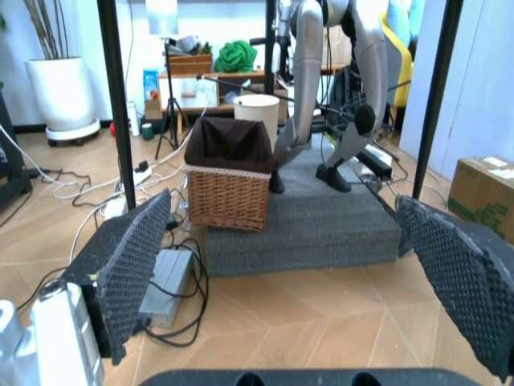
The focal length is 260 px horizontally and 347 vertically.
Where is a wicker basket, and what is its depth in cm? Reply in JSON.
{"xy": [227, 199], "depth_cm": 96.8}
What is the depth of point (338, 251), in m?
1.026
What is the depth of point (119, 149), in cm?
90.6
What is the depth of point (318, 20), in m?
0.897
